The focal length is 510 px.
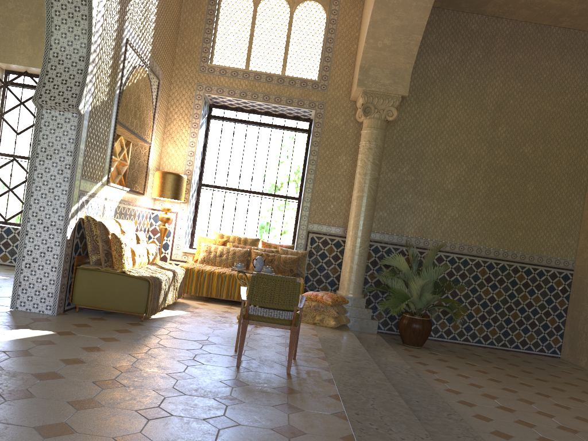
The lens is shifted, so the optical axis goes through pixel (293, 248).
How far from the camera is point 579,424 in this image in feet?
24.2

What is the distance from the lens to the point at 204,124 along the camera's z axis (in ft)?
43.6

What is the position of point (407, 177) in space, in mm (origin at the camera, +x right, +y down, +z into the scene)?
(2892, -1821, 12899)

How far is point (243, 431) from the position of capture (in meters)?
4.35

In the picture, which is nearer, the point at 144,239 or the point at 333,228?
the point at 144,239

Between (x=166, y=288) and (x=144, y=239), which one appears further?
(x=144, y=239)

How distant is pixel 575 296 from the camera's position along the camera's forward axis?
42.1 feet

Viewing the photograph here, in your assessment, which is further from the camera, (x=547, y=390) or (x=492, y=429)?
(x=547, y=390)

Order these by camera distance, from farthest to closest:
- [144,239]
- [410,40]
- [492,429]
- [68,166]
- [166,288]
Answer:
[410,40] > [144,239] > [166,288] > [68,166] > [492,429]

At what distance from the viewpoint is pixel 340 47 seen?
12.8 metres

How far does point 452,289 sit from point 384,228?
225cm

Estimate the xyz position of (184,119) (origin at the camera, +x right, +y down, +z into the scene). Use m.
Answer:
(-2.75, -3.23, 12.72)

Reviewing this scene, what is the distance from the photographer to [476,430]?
6.40 meters

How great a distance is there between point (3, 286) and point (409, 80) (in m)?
9.64

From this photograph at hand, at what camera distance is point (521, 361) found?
11.8 metres

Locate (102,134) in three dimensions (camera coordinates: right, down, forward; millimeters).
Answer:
(-3277, -1955, 8700)

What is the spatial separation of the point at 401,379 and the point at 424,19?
7.63 metres

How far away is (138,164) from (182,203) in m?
1.73

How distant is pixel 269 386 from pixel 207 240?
7.07 meters

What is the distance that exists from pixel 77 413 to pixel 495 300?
11.2 metres

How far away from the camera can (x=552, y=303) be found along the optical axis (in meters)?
13.1

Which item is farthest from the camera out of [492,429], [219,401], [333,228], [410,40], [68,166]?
[333,228]

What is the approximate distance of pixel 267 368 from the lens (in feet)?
21.4
